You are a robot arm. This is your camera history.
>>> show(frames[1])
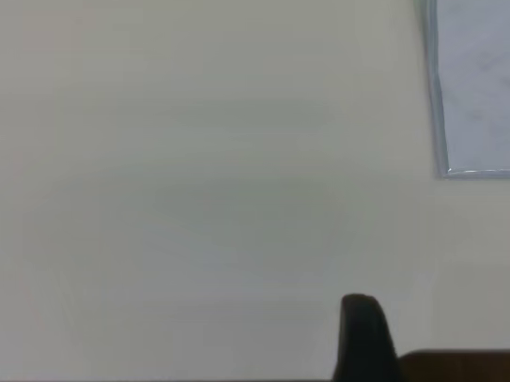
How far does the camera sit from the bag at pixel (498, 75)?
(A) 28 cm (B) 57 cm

B

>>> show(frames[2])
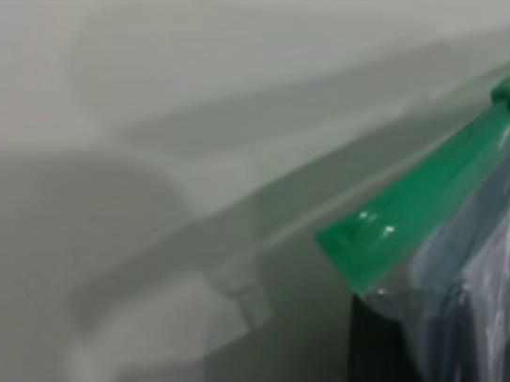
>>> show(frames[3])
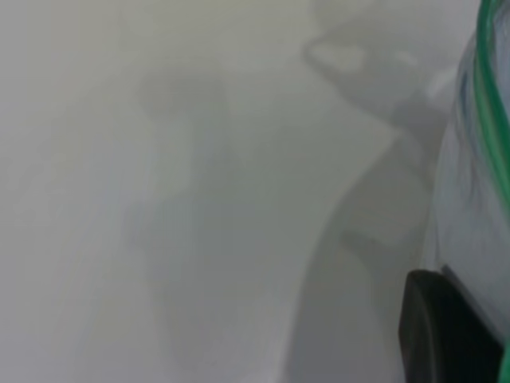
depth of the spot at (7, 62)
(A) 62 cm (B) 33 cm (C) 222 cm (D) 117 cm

B

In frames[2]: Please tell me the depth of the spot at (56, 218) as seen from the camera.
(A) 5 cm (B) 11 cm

B

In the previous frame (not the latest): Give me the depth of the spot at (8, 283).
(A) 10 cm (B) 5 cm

A

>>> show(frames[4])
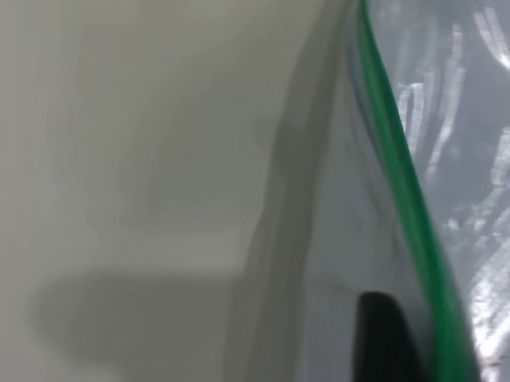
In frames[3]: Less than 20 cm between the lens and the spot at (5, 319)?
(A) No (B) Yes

A

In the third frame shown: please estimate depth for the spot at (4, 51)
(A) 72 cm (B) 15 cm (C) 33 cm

C

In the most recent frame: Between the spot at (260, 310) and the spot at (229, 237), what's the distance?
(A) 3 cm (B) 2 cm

A

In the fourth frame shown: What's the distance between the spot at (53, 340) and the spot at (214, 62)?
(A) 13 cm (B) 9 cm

A

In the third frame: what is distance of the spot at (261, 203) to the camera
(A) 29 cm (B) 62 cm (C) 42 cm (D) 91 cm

A

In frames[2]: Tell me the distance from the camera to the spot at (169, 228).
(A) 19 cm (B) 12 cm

B

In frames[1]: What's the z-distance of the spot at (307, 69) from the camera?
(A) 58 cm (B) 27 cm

A

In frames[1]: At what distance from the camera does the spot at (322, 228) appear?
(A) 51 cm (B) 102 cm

A

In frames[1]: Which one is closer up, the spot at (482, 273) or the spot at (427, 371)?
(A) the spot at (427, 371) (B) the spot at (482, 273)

B

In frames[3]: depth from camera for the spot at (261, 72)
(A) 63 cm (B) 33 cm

B

